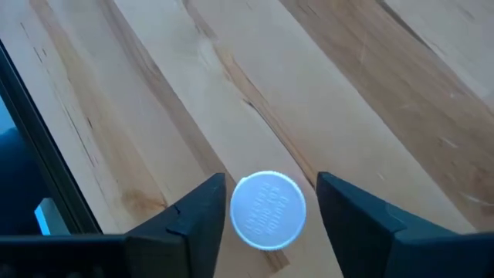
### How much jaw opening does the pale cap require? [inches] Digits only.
1.0

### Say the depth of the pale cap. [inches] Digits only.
3.4

